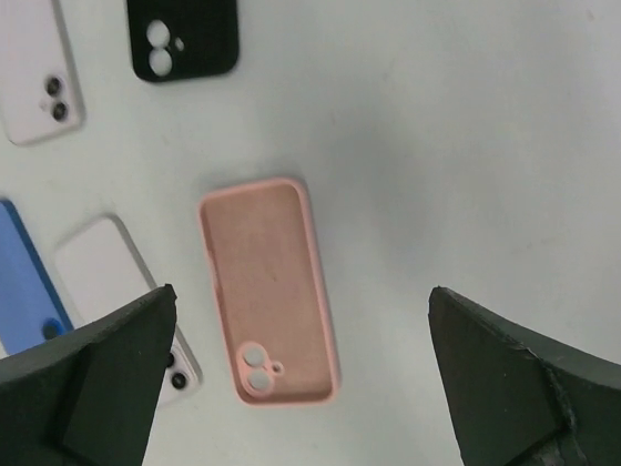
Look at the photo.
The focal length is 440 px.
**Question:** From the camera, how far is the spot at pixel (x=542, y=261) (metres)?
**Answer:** Roughly 0.249 metres from the viewpoint.

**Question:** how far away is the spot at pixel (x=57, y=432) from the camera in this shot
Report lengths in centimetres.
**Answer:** It's roughly 7.9 centimetres from the lens.

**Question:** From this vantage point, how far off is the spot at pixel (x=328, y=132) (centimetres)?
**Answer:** It's roughly 27.4 centimetres from the lens.

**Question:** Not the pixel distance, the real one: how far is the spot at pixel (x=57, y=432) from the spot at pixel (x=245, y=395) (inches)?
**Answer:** Best guess: 9.4 inches.

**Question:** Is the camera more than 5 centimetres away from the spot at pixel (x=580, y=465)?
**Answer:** Yes.

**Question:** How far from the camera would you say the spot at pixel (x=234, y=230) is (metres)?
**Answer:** Estimated at 0.292 metres.

